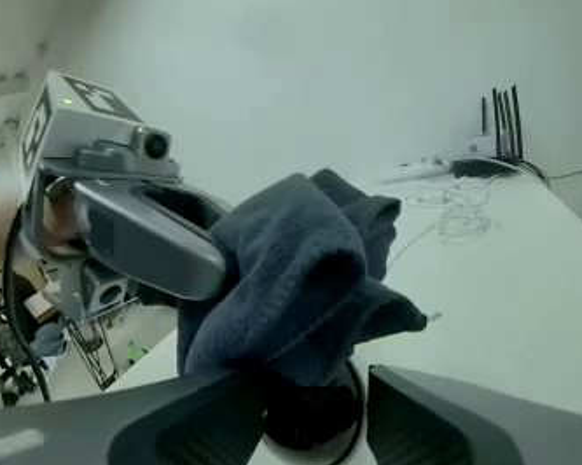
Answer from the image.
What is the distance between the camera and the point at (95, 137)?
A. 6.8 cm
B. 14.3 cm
B
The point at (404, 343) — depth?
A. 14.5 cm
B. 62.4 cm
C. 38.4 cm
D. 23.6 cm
D
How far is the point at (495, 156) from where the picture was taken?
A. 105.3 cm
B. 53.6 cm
B
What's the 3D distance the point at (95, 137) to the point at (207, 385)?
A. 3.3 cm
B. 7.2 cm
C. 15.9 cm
C
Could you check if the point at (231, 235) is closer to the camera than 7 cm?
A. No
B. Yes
A
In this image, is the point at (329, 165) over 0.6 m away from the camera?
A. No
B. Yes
B
